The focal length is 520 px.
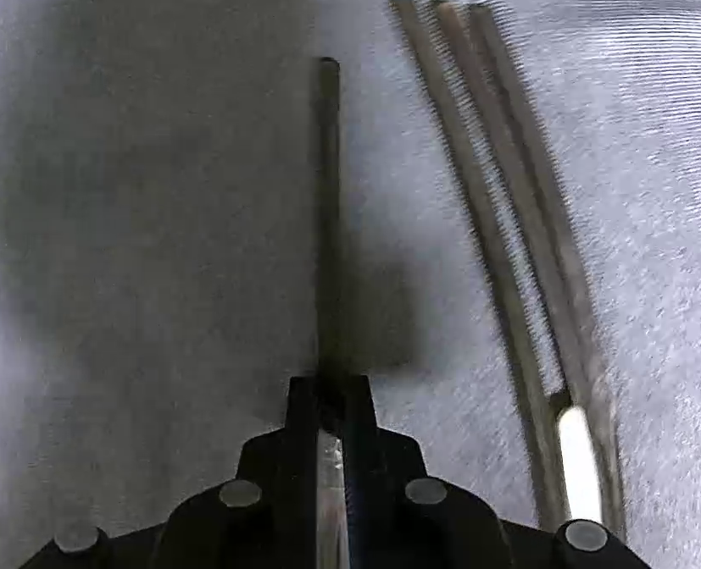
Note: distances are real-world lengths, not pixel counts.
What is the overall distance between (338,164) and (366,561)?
7.2cm

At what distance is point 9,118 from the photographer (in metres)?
0.094

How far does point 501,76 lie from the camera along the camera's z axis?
4.00 inches

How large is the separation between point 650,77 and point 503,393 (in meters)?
0.083

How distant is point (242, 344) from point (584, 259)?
0.075m

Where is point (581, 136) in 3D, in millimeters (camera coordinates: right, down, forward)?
(52, -32, 104)

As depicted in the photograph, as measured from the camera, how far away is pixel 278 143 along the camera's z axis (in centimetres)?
10.0

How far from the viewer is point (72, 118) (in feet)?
0.314

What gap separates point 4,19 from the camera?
9.1cm

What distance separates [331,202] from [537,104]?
0.050m

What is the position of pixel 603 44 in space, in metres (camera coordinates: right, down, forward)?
(0.061, -0.055, 0.103)

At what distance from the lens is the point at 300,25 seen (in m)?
0.097

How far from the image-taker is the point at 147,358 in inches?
4.02

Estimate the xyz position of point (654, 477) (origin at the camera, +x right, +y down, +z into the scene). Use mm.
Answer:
(81, 52, 115)

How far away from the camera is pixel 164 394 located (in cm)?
10.3

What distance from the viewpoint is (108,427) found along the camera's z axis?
103 mm

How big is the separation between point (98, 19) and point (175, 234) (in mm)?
52

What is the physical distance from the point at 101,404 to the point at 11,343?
0.026 metres
